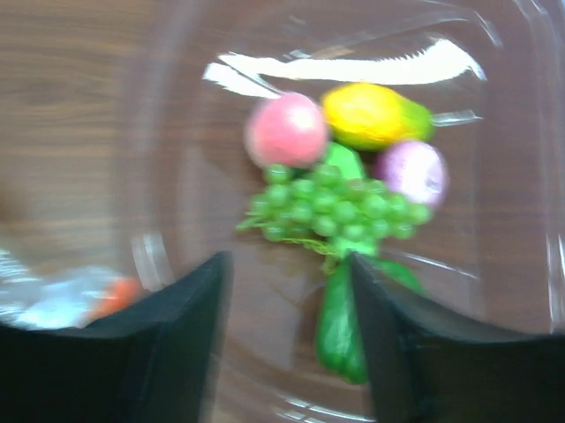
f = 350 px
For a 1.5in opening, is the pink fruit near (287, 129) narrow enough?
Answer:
Nope
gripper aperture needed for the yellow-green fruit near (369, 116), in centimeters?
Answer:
6.0cm
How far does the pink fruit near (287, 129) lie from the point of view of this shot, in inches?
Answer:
11.5in
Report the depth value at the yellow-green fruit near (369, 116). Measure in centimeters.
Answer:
31.2cm
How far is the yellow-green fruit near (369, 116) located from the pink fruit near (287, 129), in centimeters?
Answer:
7.9cm
